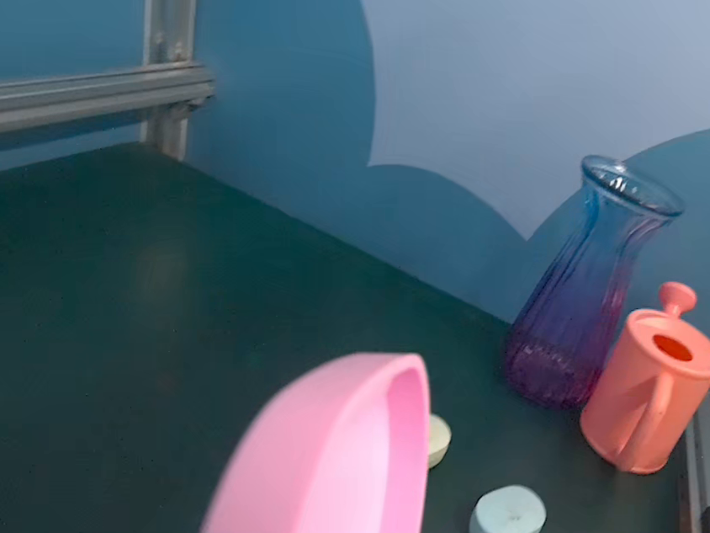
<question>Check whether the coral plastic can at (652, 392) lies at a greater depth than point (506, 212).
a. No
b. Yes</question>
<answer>a. No</answer>
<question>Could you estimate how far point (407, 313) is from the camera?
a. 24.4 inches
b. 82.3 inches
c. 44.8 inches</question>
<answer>a. 24.4 inches</answer>
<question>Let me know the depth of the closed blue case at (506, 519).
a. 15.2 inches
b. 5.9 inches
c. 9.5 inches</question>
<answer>a. 15.2 inches</answer>
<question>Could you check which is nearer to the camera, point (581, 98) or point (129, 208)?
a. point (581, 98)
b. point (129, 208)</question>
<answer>a. point (581, 98)</answer>
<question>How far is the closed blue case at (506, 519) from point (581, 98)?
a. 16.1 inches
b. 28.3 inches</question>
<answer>a. 16.1 inches</answer>
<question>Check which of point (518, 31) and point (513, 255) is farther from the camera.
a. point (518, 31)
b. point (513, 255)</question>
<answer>b. point (513, 255)</answer>
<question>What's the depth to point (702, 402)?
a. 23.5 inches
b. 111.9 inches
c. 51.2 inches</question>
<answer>a. 23.5 inches</answer>
